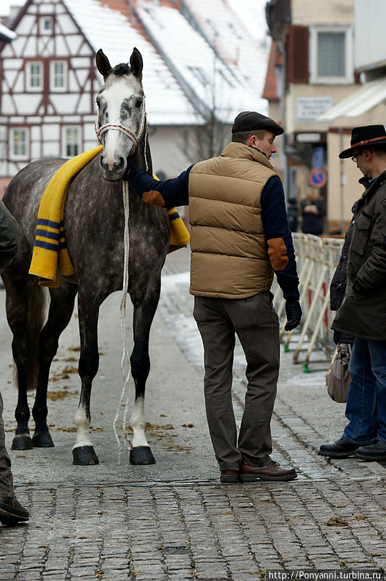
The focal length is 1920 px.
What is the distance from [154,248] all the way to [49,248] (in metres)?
0.83

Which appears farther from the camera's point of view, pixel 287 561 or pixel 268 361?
pixel 268 361

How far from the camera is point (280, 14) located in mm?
61118

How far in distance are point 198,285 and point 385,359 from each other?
52.5 inches

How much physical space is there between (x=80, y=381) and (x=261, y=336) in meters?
8.76

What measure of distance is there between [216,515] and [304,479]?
1.67 meters

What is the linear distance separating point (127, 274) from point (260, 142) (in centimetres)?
159

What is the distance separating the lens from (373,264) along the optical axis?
37.9ft

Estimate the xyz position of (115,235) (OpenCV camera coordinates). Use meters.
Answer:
(-0.51, -0.36, 12.69)

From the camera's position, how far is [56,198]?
13343 millimetres

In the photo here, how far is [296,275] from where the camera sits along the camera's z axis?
447 inches

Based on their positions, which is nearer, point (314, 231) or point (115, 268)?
point (115, 268)

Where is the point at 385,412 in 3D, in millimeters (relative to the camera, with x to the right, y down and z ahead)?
(1219, 768, 12135)

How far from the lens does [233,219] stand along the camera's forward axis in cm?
1118

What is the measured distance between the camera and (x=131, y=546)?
8955 millimetres

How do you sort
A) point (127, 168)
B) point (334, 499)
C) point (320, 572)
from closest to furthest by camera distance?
point (320, 572), point (334, 499), point (127, 168)

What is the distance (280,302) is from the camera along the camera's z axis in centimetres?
2830

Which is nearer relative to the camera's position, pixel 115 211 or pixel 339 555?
pixel 339 555

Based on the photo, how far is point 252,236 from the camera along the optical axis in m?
11.2

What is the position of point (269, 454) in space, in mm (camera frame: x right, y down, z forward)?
(463, 999, 11685)

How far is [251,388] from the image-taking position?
38.0 ft

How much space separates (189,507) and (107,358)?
13.1m

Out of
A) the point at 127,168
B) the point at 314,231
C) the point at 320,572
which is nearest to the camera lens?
the point at 320,572
